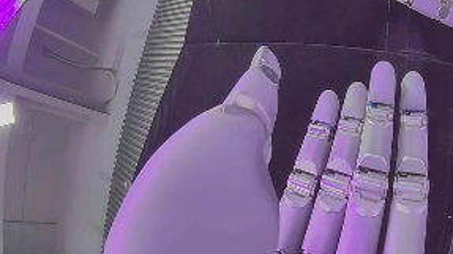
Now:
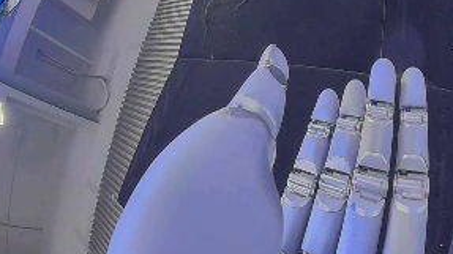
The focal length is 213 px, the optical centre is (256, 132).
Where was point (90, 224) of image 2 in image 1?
[104, 214]
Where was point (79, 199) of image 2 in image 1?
[92, 190]
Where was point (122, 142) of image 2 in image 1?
[133, 131]
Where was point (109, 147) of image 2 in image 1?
[120, 136]
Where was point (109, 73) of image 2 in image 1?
[116, 64]
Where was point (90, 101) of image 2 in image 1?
[99, 93]
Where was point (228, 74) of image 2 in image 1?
[235, 57]
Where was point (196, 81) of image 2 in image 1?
[204, 65]
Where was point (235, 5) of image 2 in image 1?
out of view
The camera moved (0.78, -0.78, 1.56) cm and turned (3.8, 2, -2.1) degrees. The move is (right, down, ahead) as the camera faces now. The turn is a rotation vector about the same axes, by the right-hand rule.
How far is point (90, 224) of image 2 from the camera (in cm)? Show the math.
Match in image 1: (104, 214)
Lens distortion: too large to triangulate
Depth ≈ 116.9 cm
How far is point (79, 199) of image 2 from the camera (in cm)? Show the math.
Match in image 1: (92, 190)
Lens distortion: too large to triangulate
Depth ≈ 122.7 cm
